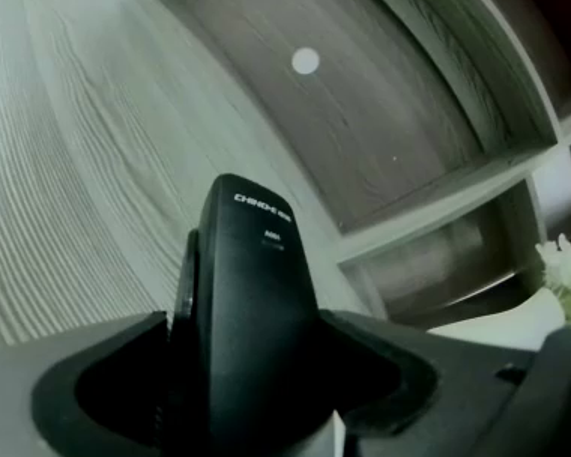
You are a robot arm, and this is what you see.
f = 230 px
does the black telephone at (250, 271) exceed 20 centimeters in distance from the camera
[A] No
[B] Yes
A
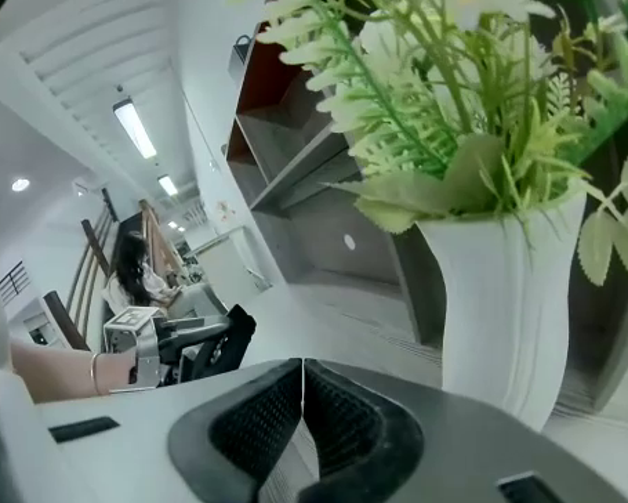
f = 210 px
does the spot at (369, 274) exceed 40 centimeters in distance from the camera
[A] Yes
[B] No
A
